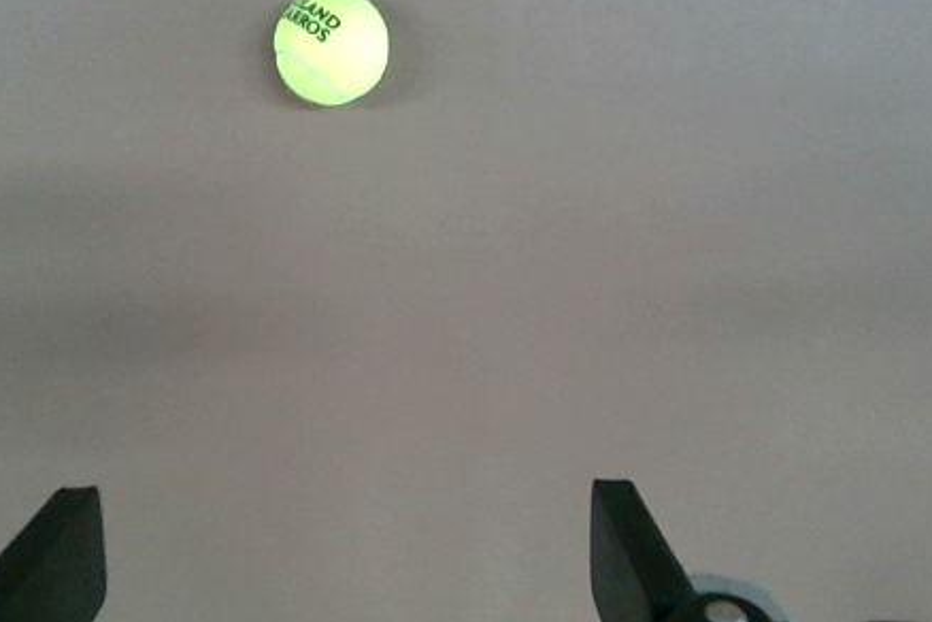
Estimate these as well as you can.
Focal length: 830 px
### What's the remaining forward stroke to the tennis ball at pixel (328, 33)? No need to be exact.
13 in

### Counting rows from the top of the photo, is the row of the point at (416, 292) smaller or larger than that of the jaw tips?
smaller

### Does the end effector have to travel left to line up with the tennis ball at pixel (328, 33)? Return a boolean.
true

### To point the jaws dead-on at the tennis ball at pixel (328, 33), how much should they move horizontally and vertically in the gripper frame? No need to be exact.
1 in left; 5 in up

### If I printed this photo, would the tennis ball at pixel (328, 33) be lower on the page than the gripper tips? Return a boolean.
false

